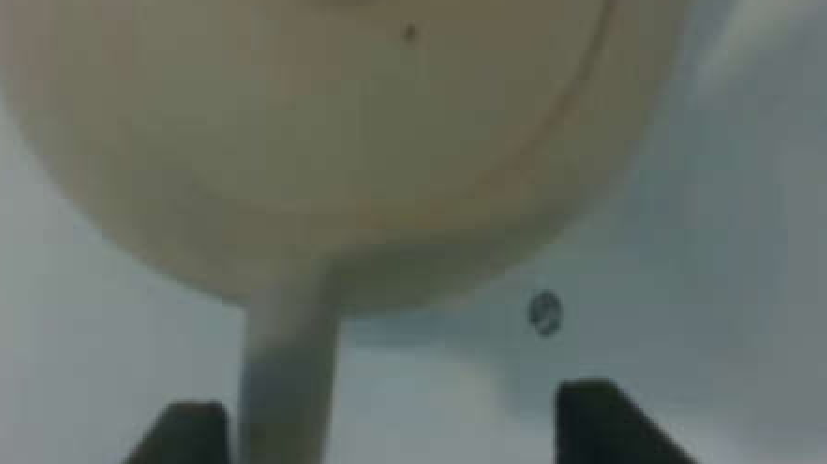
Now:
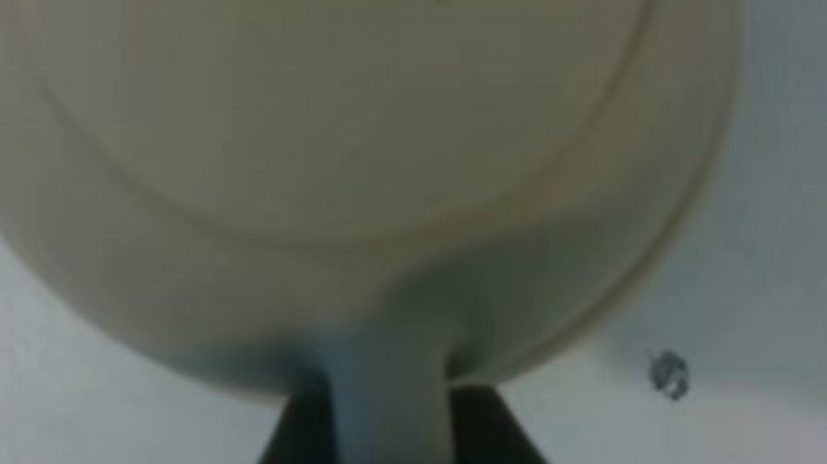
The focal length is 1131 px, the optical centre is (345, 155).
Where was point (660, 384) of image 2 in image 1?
[535, 318]
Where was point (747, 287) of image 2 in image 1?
[630, 248]
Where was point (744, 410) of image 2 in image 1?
[600, 355]
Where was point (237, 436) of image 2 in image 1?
[141, 288]
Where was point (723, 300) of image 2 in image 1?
[607, 255]
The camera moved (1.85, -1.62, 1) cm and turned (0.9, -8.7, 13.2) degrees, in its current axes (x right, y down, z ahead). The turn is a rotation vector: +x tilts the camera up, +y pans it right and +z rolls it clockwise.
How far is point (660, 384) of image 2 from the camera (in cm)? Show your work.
In image 1: (535, 318)
Lens distortion: small
With the camera's turn undone = (535, 318) rotated by (-0.9, 8.7, -13.2) degrees = (753, 273)
Shift in y = 273 − 384 = -111 px
Pixels from centre = 273 − 155 = 118 px
Depth = (focal length × move down − pixels from centre × move ahead) / shift = (1131 × (-1.62) − 118 × 1) / (-111) = (-1832.22 − 118) / (-111) = -1950.22 / (-111) = 17.6 cm
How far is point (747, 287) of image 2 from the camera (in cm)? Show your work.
In image 1: (630, 248)
Lens distortion: small
With the camera's turn undone = (630, 248) rotated by (-0.9, 8.7, -13.2) degrees = (837, 180)
Shift in y = 180 − 287 = -107 px
Pixels from centre = 180 − 155 = 25 px
Depth = (focal length × move down − pixels from centre × move ahead) / shift = (1131 × (-1.62) − 25 × 1) / (-107) = (-1832.22 − 25) / (-107) = -1857.22 / (-107) = 17.4 cm
